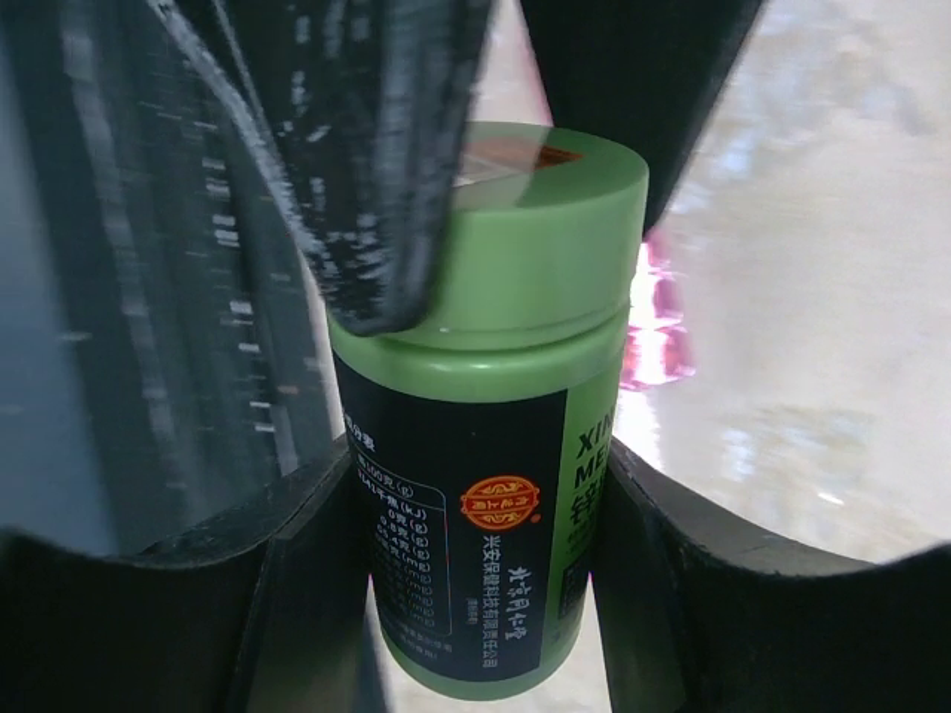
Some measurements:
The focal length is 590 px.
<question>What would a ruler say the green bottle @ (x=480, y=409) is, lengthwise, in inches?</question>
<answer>~4.5 in.</answer>
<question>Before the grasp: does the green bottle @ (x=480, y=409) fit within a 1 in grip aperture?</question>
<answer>No.</answer>
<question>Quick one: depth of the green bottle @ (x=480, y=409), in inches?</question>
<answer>~3.2 in.</answer>
